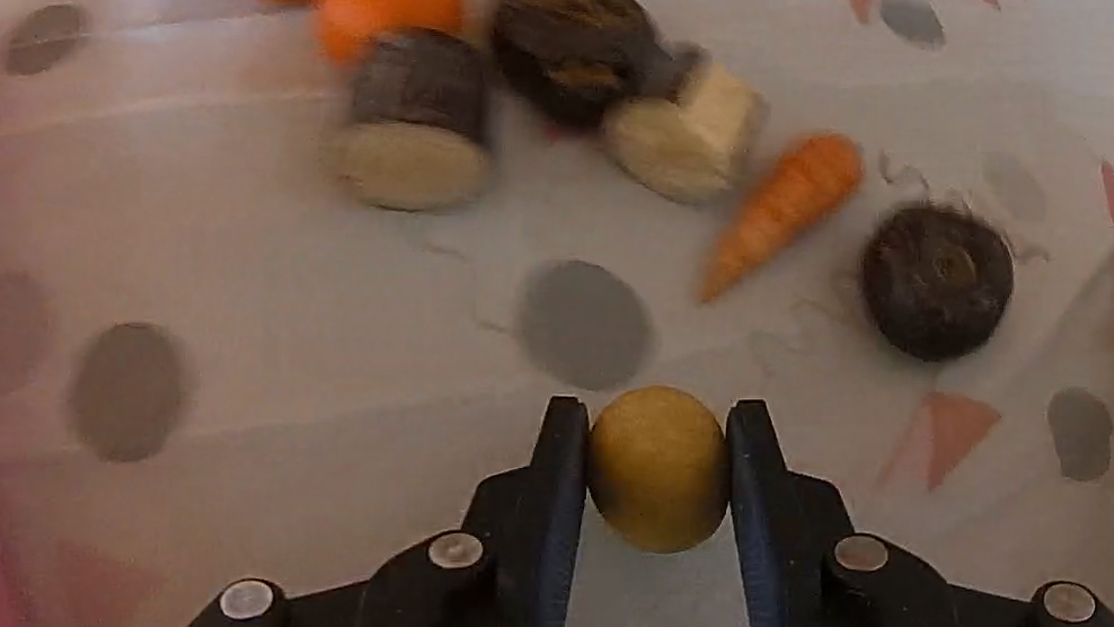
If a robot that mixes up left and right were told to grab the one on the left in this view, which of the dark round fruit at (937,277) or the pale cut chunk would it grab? the dark round fruit
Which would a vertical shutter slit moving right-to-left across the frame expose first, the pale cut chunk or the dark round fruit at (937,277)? the dark round fruit
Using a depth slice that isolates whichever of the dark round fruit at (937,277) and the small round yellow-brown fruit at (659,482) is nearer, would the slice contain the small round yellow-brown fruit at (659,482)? yes
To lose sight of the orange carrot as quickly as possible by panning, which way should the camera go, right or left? left
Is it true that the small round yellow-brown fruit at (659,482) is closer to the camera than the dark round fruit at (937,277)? yes
